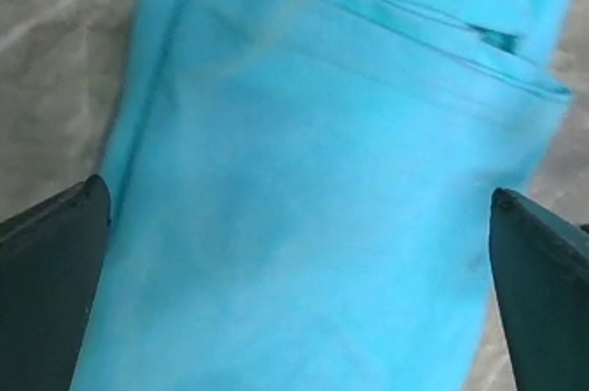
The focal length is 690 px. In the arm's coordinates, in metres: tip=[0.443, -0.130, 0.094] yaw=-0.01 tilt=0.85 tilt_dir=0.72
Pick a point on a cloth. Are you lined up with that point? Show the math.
Cloth: pixel (332, 102)
Going straight down, the gripper lands at: (135, 107)
Offset right in the image: about 0.073 m
Offset up in the image: about -0.012 m
Image right, in the arm's axes = (cos(yaw), sin(yaw)) = (cos(-0.01), sin(-0.01)) = (1.000, -0.010)
Image up, in the arm's axes = (-sin(yaw), cos(yaw)) = (0.010, 1.000)
Move = offset right * image right + offset up * image up = 0.073 * (1.000, -0.010) + (-0.012) * (0.010, 1.000) = (0.073, -0.013) m
Target = tip + move = (0.443, -0.130) + (0.073, -0.013) = (0.516, -0.143) m
Length of the move = sqrt(0.073^2 + (-0.013)^2) = 0.074 m
Lined up (within 0.02 m)? 0.074 >= 0.02, so no
